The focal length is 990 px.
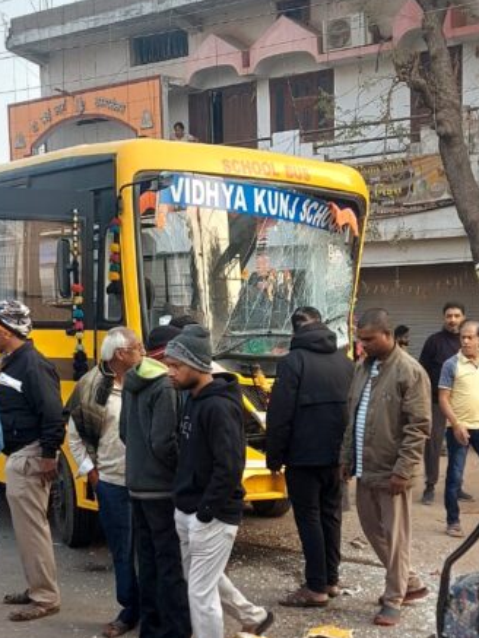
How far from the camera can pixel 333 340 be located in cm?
635

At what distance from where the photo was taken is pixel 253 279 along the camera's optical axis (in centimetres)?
780

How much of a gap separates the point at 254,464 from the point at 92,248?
2053 mm

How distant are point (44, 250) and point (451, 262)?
10845 mm

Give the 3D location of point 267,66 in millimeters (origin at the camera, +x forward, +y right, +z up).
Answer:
(18770, 542, 4650)

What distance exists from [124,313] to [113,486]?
1723 millimetres

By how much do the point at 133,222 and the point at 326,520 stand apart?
264 cm

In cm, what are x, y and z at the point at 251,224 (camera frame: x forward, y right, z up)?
(786, 10, 74)

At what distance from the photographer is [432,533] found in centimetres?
828

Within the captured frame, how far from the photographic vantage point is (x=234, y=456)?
4.50 metres

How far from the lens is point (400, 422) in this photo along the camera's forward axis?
18.7 ft

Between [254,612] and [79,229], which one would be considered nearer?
[254,612]

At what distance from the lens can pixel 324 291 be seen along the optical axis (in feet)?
27.2

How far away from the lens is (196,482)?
15.1ft

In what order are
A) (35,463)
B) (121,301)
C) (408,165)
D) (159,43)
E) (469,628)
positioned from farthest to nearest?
(159,43) > (408,165) > (121,301) > (35,463) > (469,628)

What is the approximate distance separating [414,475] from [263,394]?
6.66 ft

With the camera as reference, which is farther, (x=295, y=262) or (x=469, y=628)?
(x=295, y=262)

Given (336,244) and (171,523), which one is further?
(336,244)

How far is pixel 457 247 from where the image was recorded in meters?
17.1

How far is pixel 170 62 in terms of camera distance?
66.8 ft

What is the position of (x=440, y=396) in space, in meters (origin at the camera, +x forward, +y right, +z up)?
(8.00, 1.64, -0.64)

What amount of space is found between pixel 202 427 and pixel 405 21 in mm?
12893

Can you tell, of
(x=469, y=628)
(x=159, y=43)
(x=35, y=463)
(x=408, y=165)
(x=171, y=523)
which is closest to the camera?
(x=469, y=628)
